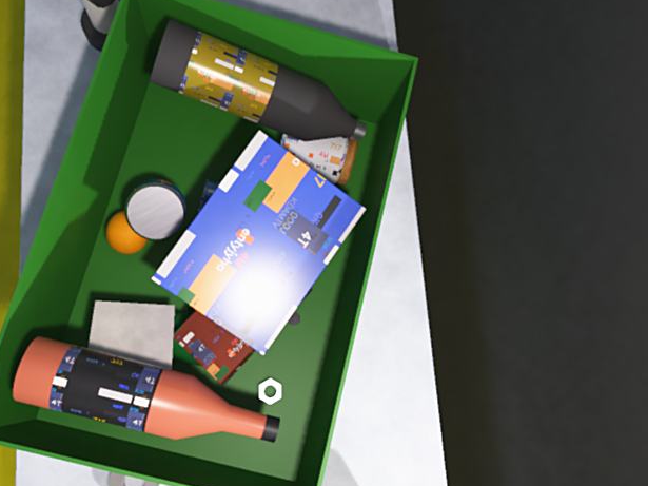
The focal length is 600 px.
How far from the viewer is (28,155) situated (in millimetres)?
941

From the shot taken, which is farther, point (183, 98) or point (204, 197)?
point (183, 98)

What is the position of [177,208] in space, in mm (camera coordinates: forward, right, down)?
(847, -209, -50)

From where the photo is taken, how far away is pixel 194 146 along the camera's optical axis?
975mm

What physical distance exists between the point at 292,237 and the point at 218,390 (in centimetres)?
29.0

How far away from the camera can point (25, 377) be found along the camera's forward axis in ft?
2.139

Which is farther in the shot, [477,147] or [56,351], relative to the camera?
[477,147]

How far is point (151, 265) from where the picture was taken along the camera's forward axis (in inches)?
36.42

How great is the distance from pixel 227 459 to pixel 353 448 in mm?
191

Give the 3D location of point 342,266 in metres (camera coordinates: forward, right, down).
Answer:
(0.964, 0.030, 0.037)

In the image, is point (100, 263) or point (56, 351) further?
point (100, 263)

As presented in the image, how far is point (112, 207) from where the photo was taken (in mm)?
937

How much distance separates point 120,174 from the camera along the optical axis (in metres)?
0.950

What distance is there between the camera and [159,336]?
79.1cm

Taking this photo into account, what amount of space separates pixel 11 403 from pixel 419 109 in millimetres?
895

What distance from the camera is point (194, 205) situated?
954 mm

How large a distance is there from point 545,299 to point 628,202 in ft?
0.662
